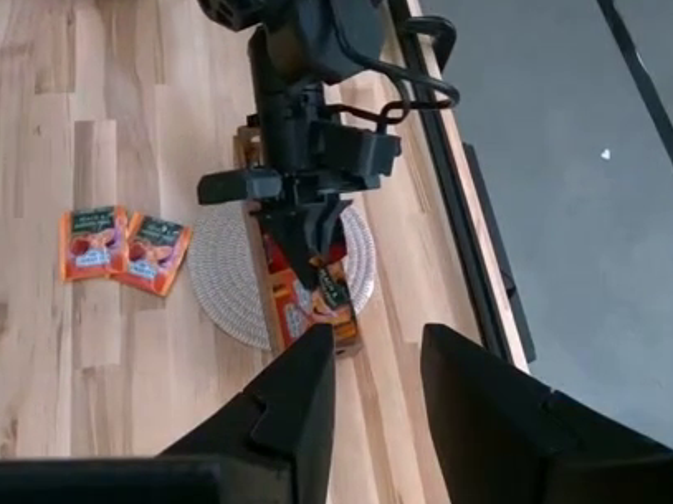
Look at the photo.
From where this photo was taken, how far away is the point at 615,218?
67.1 inches.

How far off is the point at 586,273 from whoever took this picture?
63.3 inches.

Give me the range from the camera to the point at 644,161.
71.5 inches.

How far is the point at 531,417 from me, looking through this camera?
2.6 inches.

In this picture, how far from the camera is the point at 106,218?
21.8 inches.

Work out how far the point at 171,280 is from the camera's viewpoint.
21.1 inches.

